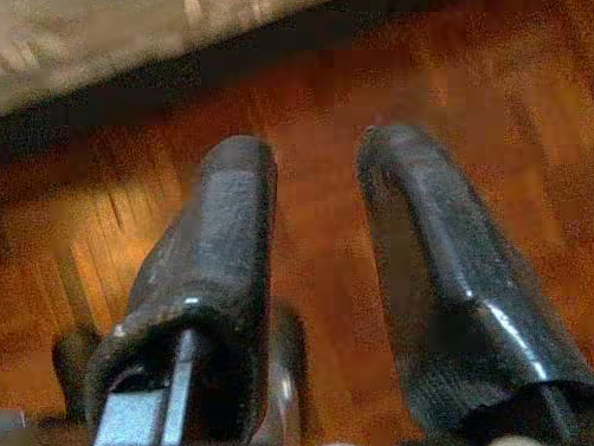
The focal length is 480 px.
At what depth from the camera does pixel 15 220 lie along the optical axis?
684mm

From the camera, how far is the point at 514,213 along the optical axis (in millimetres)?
674

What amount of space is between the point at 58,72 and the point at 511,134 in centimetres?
58.8

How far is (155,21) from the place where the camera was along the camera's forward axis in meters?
0.452

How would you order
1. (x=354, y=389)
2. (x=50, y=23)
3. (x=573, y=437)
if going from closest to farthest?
(x=573, y=437) < (x=50, y=23) < (x=354, y=389)

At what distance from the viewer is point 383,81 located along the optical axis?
0.693m

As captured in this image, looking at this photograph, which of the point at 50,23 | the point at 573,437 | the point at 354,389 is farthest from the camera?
the point at 354,389

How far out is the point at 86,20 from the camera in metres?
0.417

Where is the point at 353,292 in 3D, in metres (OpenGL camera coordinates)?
(0.078, -0.097, -0.668)

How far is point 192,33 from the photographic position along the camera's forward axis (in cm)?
48.6

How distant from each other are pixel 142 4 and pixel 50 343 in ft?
1.556

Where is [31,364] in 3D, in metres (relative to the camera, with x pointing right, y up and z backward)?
(-0.361, -0.193, -0.663)

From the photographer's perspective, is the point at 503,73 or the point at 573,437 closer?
the point at 573,437

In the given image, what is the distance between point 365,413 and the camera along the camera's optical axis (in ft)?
2.134

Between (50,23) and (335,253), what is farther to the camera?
(335,253)

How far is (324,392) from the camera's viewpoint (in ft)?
2.146

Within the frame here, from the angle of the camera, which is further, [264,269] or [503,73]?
[503,73]

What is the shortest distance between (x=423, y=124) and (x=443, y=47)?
0.124 m

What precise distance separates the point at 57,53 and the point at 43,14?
0.047 meters

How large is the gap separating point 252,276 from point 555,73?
0.788 m

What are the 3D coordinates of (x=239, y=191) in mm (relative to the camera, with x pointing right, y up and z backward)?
(-8, 5, -68)

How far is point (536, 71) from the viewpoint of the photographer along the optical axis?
2.302ft

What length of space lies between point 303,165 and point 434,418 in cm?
62.8
